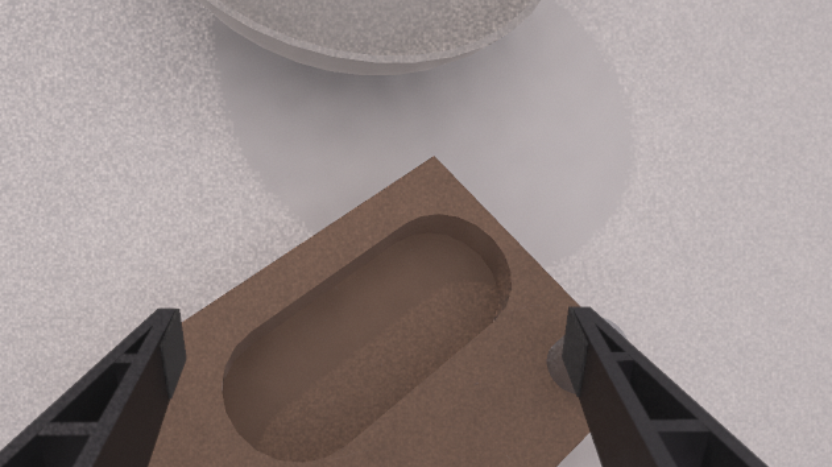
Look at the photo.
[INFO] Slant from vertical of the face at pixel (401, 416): 90°
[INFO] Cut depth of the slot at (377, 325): 12 millimeters
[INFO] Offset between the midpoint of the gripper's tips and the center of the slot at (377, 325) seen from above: 23 millimeters
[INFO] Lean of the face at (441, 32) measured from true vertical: 55°
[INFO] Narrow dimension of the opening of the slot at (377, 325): 40 millimeters
